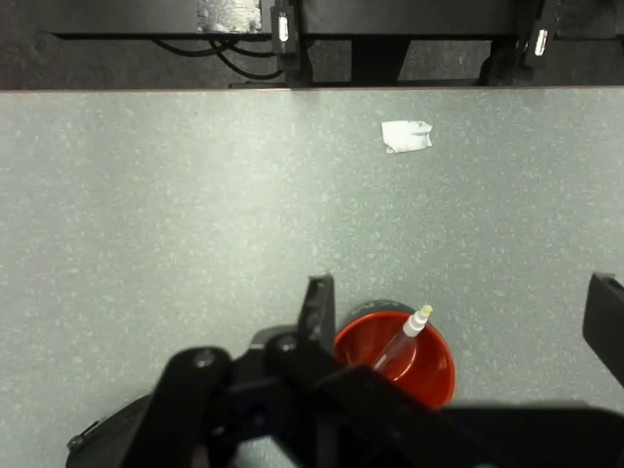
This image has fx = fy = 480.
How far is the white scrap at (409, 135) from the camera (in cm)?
39.7
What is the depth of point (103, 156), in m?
0.39
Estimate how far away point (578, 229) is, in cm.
40.1
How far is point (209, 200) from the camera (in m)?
0.39
